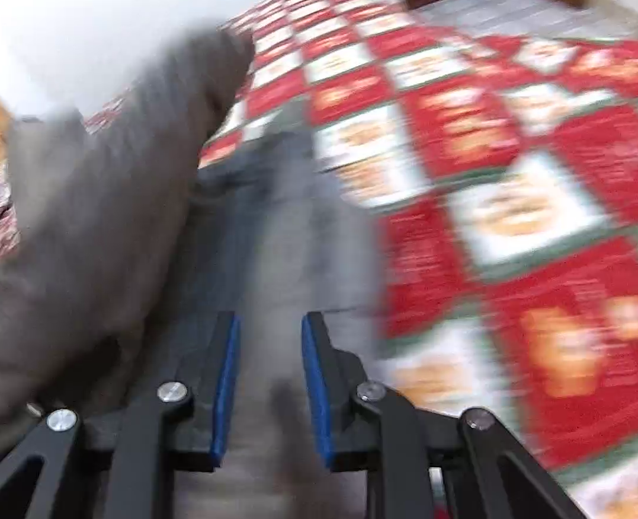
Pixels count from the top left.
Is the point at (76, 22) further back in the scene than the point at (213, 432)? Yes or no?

yes

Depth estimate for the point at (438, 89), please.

around 30.1 centimeters

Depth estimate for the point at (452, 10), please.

around 180.9 centimeters

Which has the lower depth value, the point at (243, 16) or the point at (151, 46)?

the point at (243, 16)

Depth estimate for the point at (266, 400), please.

around 14.9 centimeters

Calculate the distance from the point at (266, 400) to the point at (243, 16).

around 123.1 centimeters

